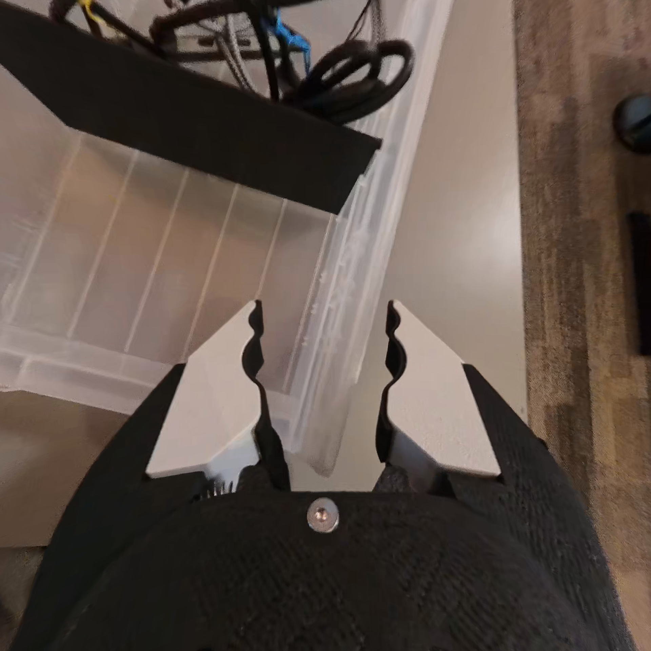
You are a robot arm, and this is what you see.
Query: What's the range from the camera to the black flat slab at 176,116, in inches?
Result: 5.5 inches
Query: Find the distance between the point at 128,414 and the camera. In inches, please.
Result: 6.8 inches
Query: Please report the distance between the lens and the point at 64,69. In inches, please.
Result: 5.0 inches
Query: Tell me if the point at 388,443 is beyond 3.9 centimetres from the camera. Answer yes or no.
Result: yes
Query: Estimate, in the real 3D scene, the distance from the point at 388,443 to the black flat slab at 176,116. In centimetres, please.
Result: 18.1 centimetres
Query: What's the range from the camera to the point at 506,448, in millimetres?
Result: 65 millimetres
